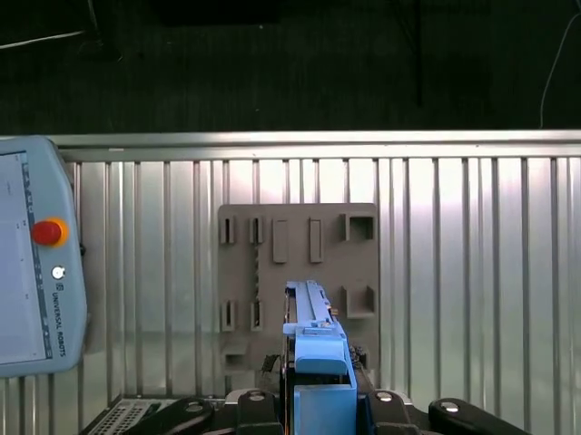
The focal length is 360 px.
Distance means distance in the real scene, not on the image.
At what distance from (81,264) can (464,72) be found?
4.456ft

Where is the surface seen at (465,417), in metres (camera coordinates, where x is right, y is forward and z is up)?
(0.049, 0.099, -0.055)

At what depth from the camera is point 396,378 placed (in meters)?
0.474

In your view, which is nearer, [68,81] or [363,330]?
[363,330]

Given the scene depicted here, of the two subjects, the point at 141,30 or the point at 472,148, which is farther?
the point at 141,30

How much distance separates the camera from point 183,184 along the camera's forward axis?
47.4cm

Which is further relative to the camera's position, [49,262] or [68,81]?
[68,81]

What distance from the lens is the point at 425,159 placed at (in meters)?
0.473

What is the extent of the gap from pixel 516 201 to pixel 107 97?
1.345 meters

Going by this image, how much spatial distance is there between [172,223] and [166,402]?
22.9 cm

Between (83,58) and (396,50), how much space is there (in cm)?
113.9

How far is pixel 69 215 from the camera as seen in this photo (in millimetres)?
435

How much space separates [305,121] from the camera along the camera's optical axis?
4.247 feet

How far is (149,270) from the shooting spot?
47.3 centimetres

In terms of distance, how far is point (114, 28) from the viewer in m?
1.296

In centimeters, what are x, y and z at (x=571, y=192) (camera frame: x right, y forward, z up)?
(37.2, 47.0, 3.9)

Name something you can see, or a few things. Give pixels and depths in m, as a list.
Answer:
- pendant [27,262]: 0.439 m
- grey fixture [300,262]: 0.463 m

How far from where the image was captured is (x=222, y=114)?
4.264 feet
